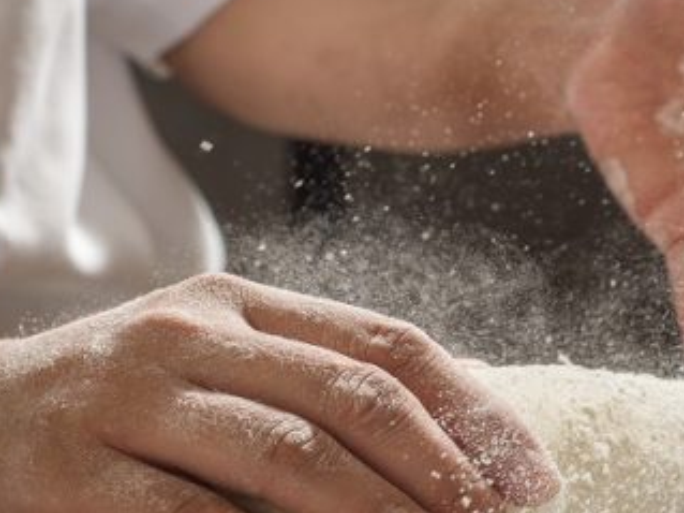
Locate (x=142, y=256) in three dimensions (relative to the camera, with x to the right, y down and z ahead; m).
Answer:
(-0.25, 0.00, 2.07)

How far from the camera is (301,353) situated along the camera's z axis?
3.76ft

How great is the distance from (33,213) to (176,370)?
82 cm

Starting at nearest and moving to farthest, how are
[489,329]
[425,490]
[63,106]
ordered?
[425,490] → [489,329] → [63,106]

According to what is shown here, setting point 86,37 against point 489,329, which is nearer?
point 489,329

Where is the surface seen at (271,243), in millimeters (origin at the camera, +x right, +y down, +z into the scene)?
(-84, -15, 1974)

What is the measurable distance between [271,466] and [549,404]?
35cm

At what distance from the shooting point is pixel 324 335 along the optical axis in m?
1.19

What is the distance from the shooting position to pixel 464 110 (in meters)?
2.12

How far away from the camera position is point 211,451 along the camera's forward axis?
113 centimetres

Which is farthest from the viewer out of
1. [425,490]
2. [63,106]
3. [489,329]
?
[63,106]

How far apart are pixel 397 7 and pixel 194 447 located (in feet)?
3.78

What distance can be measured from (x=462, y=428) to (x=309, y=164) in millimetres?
1951

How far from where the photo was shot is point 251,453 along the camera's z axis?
3.67ft

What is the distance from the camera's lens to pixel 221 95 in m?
2.40

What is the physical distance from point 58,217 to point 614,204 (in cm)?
66

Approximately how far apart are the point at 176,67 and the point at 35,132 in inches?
19.5

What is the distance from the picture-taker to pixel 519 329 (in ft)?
5.57

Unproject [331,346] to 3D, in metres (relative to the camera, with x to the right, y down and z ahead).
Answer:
(-0.01, 0.06, 1.19)

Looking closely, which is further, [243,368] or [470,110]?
[470,110]

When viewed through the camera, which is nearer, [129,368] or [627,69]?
[129,368]

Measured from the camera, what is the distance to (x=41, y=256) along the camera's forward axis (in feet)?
6.34

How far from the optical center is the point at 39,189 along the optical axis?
1.95 m
